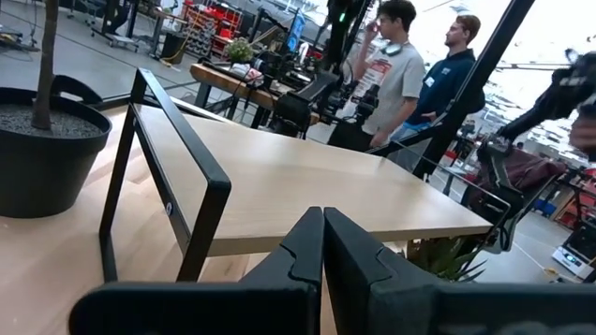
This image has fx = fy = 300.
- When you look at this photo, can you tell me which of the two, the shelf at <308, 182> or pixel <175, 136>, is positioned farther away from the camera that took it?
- It's the shelf at <308, 182>.
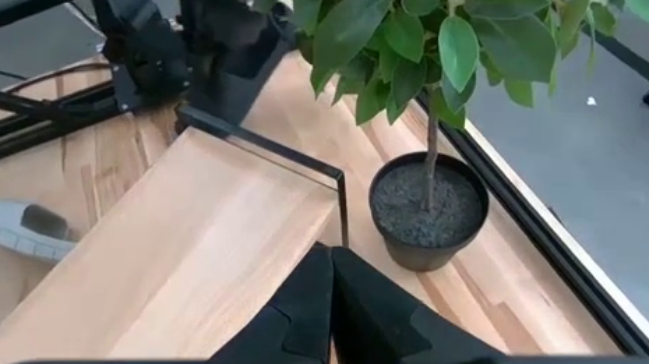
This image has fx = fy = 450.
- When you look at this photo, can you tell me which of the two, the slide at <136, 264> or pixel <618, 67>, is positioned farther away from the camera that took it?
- It's pixel <618, 67>.
